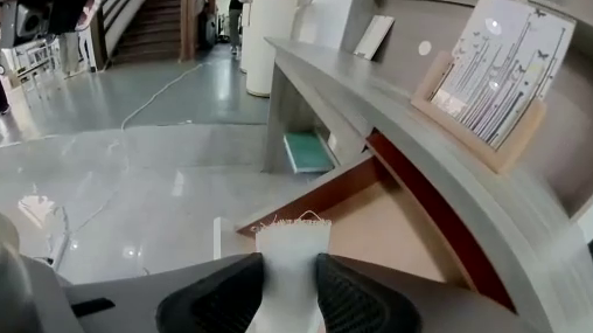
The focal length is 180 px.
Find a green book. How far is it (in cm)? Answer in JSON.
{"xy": [307, 151], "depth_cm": 77.1}
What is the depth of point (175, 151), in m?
0.879
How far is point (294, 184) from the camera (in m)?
1.017
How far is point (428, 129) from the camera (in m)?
0.101
